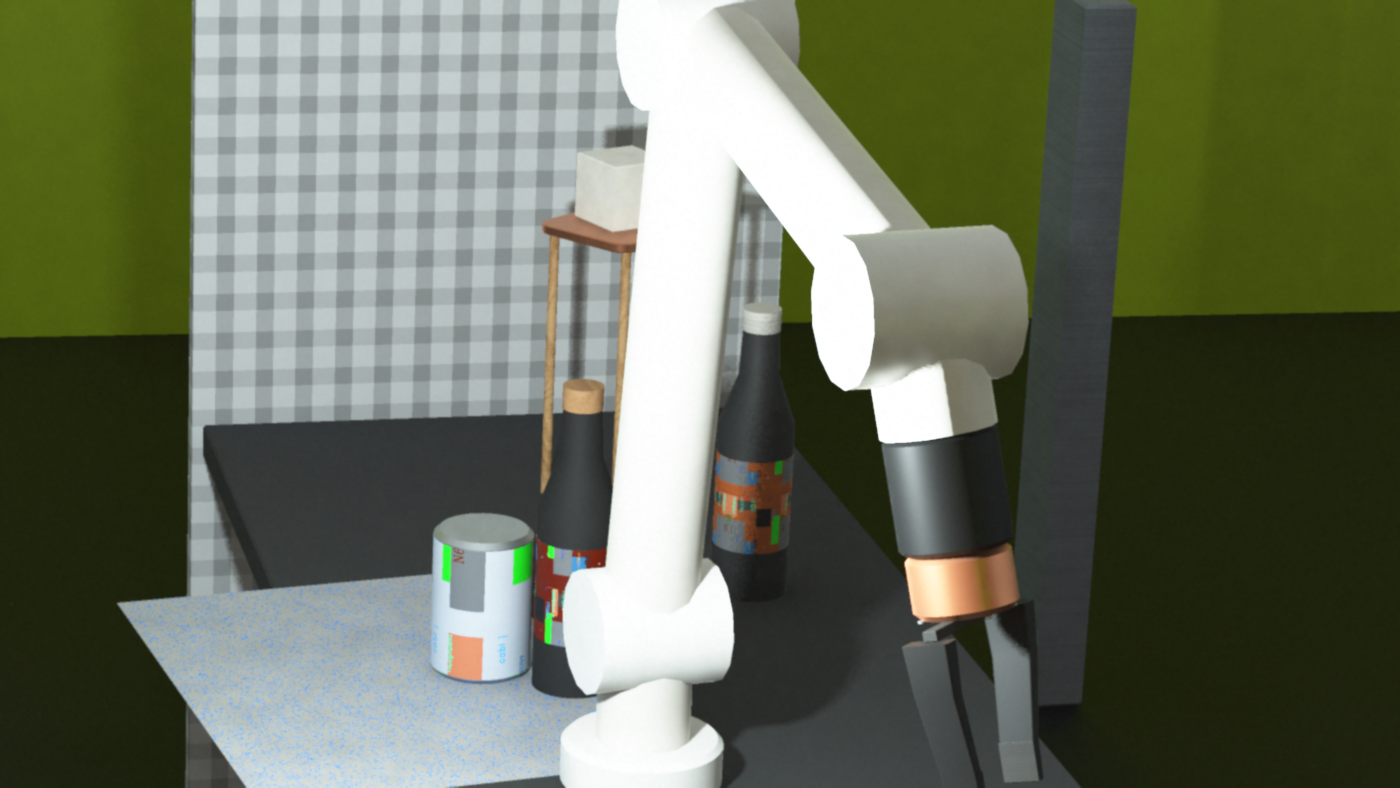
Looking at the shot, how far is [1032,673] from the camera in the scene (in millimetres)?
2326

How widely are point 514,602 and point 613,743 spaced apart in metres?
0.217

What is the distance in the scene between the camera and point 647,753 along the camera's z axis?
280.3 cm

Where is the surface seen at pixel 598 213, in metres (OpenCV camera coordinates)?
(-0.083, -0.147, 3.337)

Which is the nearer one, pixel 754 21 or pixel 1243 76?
pixel 754 21

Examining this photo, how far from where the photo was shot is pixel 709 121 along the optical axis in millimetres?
2527

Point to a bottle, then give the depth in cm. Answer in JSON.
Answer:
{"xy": [754, 467], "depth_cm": 316.1}

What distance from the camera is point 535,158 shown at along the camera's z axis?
11.642ft

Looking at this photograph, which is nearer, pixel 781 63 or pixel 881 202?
pixel 881 202

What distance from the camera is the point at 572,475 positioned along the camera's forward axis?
2.946 metres

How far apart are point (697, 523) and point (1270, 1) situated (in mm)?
3483

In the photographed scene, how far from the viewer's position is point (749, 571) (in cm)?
318.7

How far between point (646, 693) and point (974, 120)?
3318 mm

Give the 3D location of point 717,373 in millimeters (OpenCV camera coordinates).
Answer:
(12, -14, 2711)

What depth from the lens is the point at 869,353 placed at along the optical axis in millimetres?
2223

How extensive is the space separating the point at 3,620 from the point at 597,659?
212.1cm

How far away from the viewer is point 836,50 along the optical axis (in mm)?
5941

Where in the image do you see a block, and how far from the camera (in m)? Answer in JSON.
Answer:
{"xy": [610, 187], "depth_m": 3.317}
